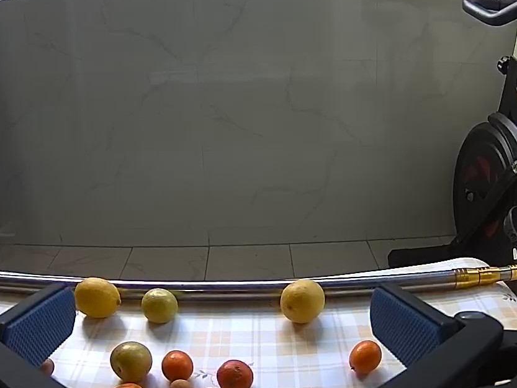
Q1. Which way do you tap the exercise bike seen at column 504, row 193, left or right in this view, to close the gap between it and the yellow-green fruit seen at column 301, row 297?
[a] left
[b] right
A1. a

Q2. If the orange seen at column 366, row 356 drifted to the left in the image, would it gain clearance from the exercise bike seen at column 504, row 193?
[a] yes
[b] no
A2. a

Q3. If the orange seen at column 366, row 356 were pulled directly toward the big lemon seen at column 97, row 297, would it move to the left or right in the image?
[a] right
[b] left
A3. b

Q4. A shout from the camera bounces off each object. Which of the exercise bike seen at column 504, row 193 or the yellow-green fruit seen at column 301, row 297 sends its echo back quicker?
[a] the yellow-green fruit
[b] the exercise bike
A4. a

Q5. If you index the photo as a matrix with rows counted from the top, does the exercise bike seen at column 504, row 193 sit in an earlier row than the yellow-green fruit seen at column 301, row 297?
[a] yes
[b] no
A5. a

